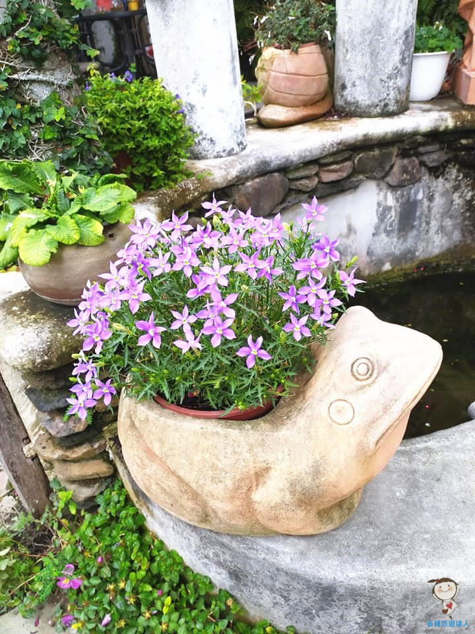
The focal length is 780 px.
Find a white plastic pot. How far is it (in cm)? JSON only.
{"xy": [427, 74], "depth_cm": 200.9}
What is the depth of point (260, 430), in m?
1.030
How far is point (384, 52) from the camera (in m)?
1.853
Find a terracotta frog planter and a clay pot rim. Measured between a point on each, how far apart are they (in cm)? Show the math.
Terracotta frog planter: pixel (289, 438), depth ≈ 101.4 cm
Clay pot rim: pixel (218, 412), depth ≈ 104.4 cm
Offset across the image ≈ 10.0 cm
Depth offset = 104.4 − 101.4 = 3.0 cm
Distance = √(offset across the image² + depth offset²) = √(10.0² + 3.0²) = 10.4 cm
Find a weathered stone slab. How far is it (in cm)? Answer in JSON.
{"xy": [64, 453], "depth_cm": 136.0}
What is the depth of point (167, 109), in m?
1.537
